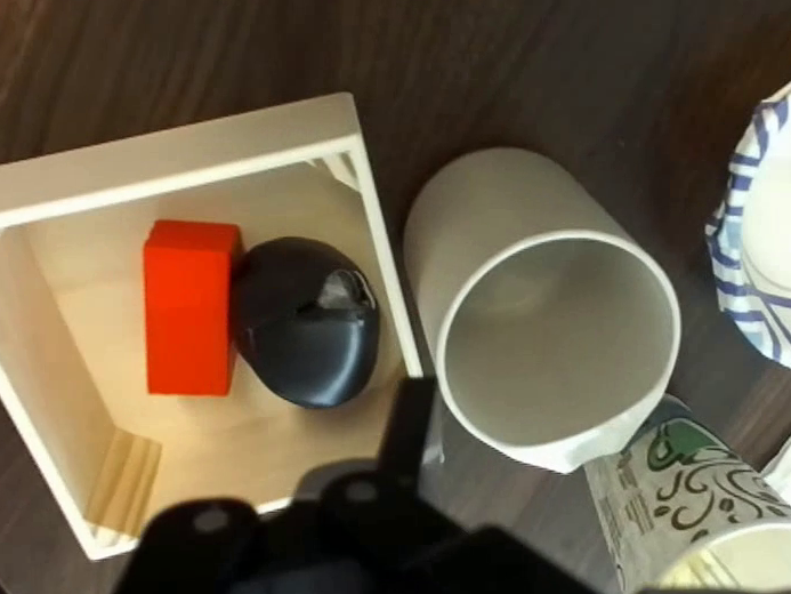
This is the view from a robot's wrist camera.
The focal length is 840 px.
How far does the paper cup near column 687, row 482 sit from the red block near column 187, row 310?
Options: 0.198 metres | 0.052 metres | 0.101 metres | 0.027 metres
0.198 metres

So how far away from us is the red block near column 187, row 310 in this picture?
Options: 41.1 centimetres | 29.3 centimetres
29.3 centimetres

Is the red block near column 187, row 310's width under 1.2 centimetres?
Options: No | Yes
No

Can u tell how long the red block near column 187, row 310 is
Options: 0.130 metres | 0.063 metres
0.063 metres

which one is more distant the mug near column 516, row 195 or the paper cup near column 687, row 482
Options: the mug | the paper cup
the paper cup

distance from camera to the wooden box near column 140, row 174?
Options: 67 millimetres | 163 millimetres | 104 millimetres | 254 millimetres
254 millimetres

